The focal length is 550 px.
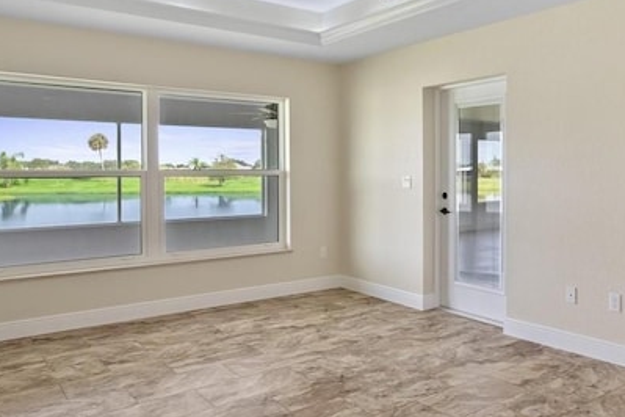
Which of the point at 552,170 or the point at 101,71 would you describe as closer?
the point at 552,170

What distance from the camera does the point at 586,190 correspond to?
3.65m

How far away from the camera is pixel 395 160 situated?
17.5ft

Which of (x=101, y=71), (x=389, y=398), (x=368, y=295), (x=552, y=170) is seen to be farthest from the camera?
(x=368, y=295)

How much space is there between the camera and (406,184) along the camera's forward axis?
5220 millimetres

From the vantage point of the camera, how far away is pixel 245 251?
560 cm

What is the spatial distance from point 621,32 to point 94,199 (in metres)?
4.35

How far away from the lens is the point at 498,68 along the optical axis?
13.8 ft

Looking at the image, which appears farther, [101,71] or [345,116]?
[345,116]

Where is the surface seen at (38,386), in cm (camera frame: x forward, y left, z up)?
(359, 164, -106)

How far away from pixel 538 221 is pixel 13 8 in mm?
4172

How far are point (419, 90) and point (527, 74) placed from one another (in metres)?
1.17

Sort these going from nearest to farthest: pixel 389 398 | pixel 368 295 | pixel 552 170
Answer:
pixel 389 398, pixel 552 170, pixel 368 295

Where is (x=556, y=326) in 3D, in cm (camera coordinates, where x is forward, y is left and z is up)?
(393, -180, -87)

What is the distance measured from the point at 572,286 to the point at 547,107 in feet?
4.31

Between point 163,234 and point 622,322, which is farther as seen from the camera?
point 163,234

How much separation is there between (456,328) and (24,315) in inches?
136

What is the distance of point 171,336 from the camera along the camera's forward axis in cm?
454

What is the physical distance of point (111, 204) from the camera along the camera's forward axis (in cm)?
502

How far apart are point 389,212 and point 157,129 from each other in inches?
92.3

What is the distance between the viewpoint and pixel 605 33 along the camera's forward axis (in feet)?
11.3

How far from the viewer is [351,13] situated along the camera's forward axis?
4.69 m

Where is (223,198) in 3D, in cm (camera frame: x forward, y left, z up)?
(557, 87, 11)
